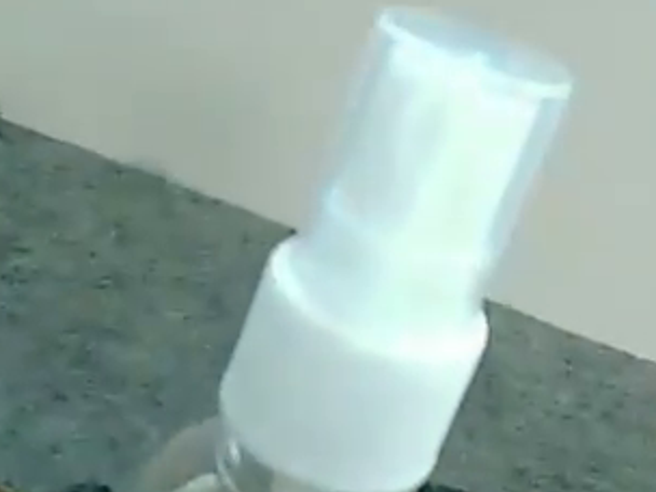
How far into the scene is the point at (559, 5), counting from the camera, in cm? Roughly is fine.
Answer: I'd estimate 27 cm.
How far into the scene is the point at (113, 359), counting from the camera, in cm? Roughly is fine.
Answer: I'd estimate 26 cm.
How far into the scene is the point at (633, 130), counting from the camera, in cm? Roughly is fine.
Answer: I'd estimate 28 cm.
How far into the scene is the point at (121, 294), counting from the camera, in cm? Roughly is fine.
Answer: I'd estimate 29 cm.
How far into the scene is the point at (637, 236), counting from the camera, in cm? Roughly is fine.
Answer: I'd estimate 30 cm.
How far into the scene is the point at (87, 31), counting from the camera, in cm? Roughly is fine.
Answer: I'd estimate 32 cm.
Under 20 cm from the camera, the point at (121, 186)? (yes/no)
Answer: No.
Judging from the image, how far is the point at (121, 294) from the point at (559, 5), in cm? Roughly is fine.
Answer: Estimated: 15 cm.
